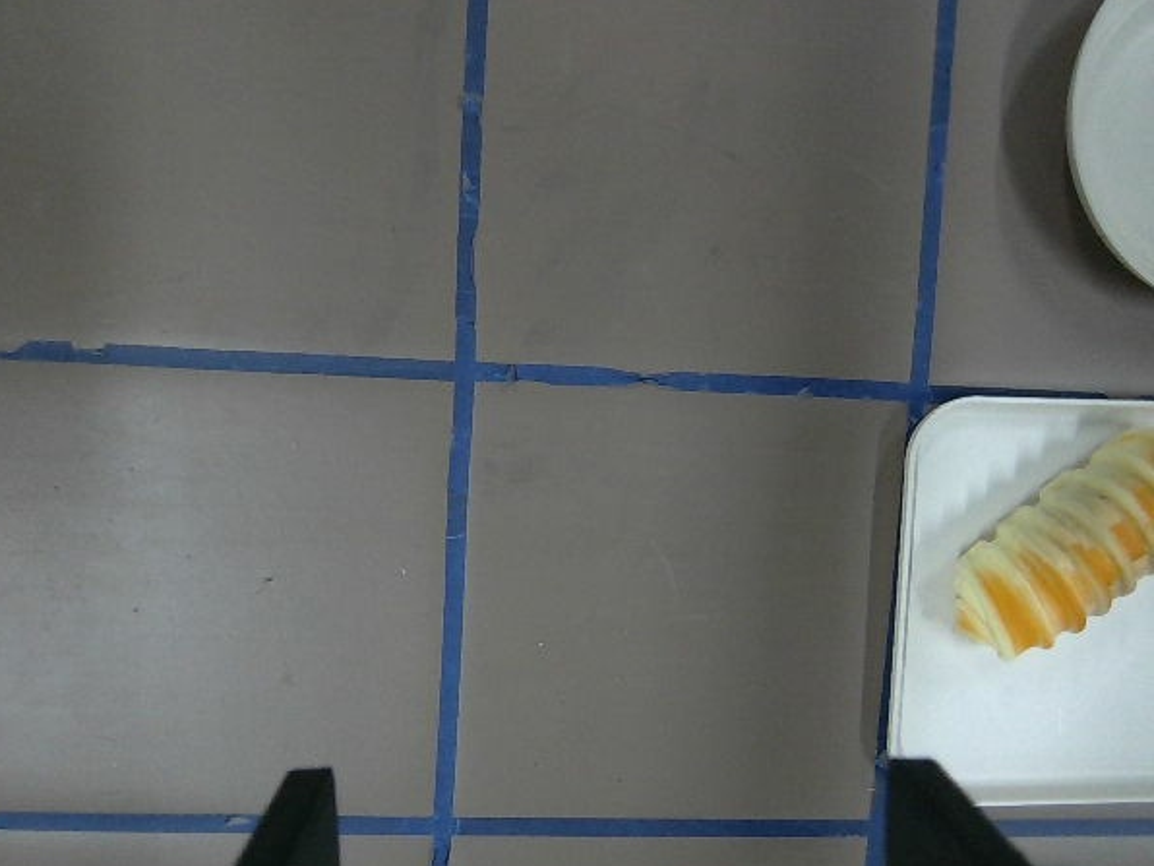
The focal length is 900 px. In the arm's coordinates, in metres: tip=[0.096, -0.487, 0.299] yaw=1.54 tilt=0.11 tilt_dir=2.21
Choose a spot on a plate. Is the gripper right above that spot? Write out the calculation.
Plate: pixel (1044, 727)
Where the gripper would land: (516, 554)
Offset right in the image ~ 0.284 m
Offset up in the image ~ -0.105 m
Image right, in the arm's axes = (cos(yaw), sin(yaw)) = (cos(1.54), sin(1.54)) = (0.031, 1.000)
Image up, in the arm's axes = (-sin(yaw), cos(yaw)) = (-1.000, 0.031)
Move = offset right * image right + offset up * image up = 0.284 * (0.031, 1.000) + (-0.105) * (-1.000, 0.031) = (0.114, 0.281) m
Target = tip + move = (0.096, -0.487) + (0.114, 0.281) = (0.210, -0.206) m
Length of the move = sqrt(0.114**2 + 0.281**2) = 0.303 m
Lined up (within 0.02 m)? 0.303 >= 0.02, so no
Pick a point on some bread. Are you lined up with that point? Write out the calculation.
Bread: pixel (1065, 555)
Where the gripper would land: (516, 554)
Offset right in the image ~ 0.265 m
Offset up in the image ~ -0.004 m
Image right, in the arm's axes = (cos(yaw), sin(yaw)) = (cos(1.54), sin(1.54)) = (0.031, 1.000)
Image up, in the arm's axes = (-sin(yaw), cos(yaw)) = (-1.000, 0.031)
Move = offset right * image right + offset up * image up = 0.265 * (0.031, 1.000) + (-0.004) * (-1.000, 0.031) = (0.012, 0.265) m
Target = tip + move = (0.096, -0.487) + (0.012, 0.265) = (0.108, -0.222) m
Length of the move = sqrt(0.012**2 + 0.265**2) = 0.265 m
Lined up (within 0.02 m)? 0.265 >= 0.02, so no
